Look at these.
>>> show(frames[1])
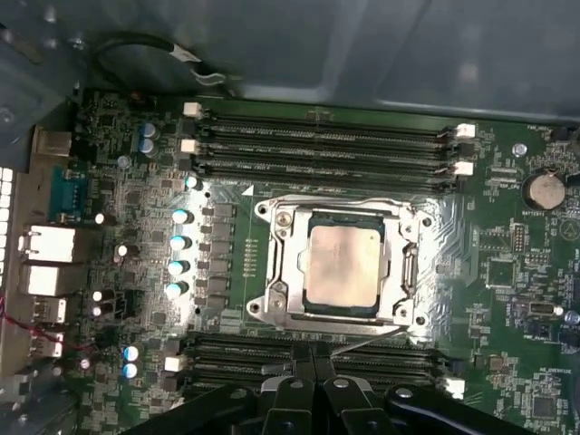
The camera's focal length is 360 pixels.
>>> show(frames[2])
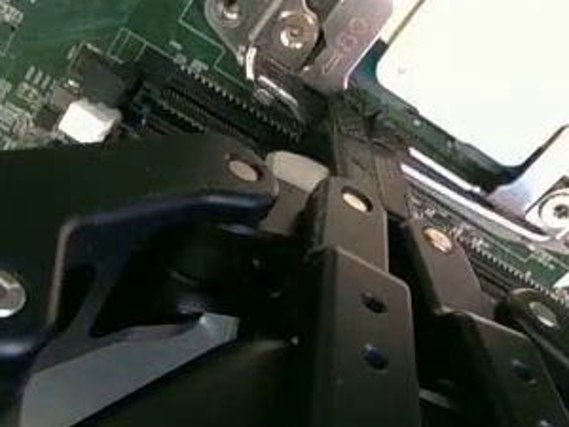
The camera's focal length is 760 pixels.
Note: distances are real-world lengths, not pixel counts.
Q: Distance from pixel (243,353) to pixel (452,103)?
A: 8.2 cm
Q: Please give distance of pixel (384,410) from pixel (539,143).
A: 9.3 cm
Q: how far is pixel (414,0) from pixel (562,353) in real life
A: 6.8 cm
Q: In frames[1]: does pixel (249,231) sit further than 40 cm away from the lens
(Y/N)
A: N
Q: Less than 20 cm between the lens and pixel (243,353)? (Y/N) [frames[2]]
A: Y
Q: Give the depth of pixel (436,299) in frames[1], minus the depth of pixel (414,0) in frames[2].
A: 6.6 cm
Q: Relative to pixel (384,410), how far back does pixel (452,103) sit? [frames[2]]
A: 7.1 cm
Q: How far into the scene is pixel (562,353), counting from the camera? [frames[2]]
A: 11.0 cm
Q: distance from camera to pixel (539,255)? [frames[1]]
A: 20.5 cm
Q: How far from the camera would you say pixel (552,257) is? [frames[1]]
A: 20.5 cm
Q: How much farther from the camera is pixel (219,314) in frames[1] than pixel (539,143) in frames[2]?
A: 5.0 cm
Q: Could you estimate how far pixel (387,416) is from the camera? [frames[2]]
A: 7.5 cm
